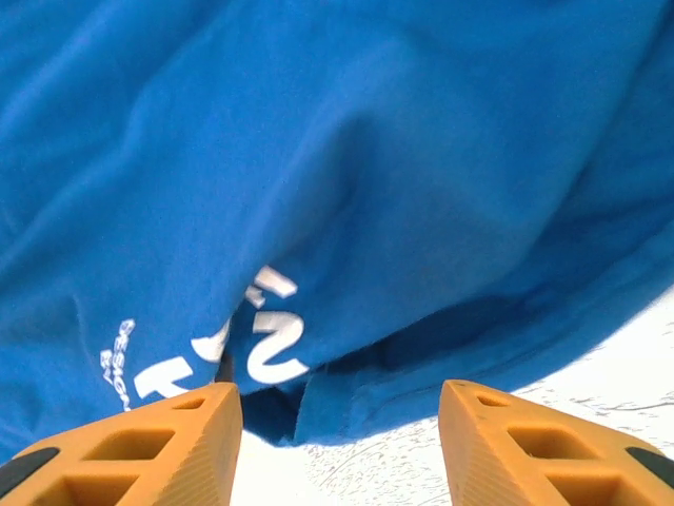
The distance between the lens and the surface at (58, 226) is 188 mm.
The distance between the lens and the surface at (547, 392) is 140 mm.
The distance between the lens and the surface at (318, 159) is 117 mm.
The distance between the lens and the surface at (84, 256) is 185 mm.
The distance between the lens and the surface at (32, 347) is 198 mm.
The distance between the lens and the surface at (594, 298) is 122 mm.
